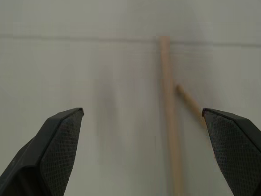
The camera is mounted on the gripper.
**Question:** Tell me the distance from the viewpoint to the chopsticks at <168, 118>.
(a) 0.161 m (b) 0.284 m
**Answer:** (a)

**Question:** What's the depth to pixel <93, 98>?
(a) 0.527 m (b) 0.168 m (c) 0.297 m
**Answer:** (b)

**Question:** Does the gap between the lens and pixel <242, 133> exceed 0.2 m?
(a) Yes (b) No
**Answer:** (b)

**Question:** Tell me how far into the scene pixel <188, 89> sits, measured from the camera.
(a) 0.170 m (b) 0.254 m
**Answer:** (a)

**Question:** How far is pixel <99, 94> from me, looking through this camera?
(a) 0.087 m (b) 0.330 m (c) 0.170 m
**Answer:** (c)

